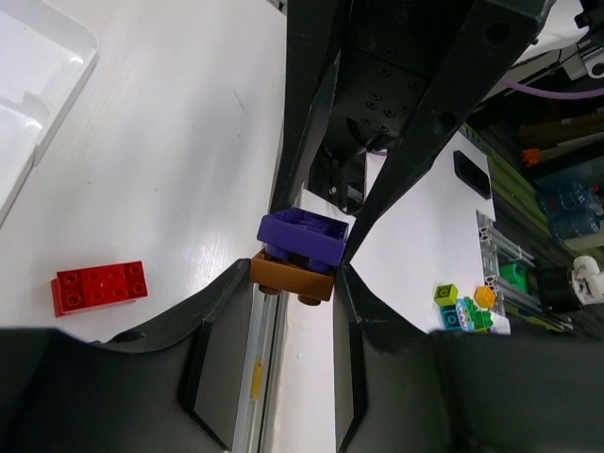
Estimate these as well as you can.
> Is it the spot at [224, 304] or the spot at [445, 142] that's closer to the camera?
the spot at [224, 304]
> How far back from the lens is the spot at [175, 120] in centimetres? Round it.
42cm
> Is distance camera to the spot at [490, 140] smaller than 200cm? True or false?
false
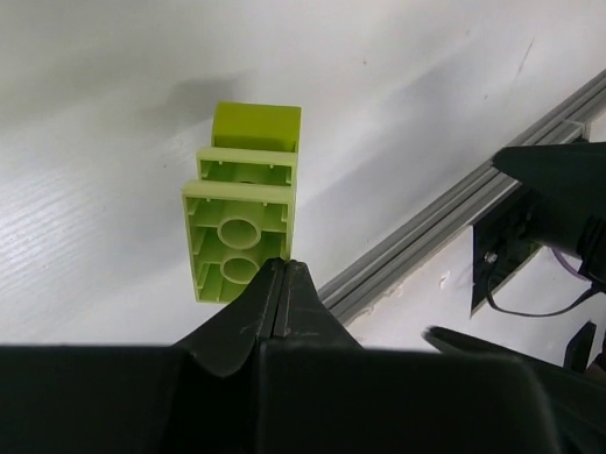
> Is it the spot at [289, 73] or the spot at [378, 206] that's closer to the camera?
the spot at [289, 73]
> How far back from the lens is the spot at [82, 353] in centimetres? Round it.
3cm
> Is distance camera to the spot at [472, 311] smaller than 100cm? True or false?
true
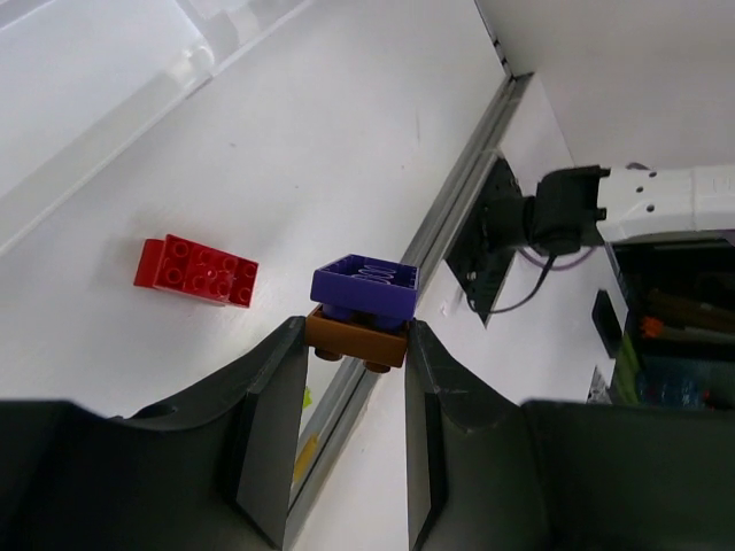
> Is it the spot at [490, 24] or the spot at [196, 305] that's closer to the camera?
the spot at [196, 305]
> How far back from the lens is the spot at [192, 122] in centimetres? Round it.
31cm
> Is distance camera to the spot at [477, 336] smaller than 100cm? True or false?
true
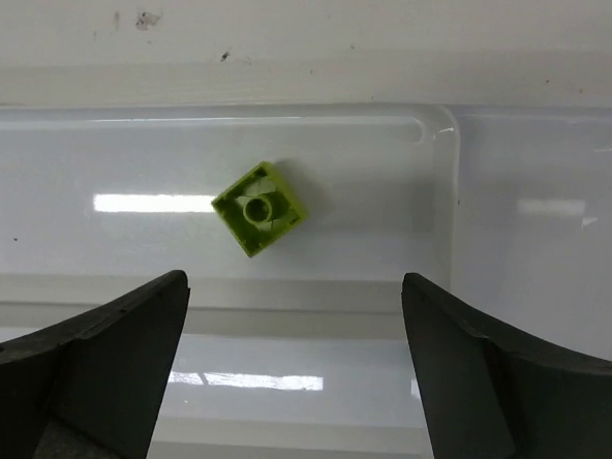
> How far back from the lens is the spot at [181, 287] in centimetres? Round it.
14cm
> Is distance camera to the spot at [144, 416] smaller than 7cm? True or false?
false
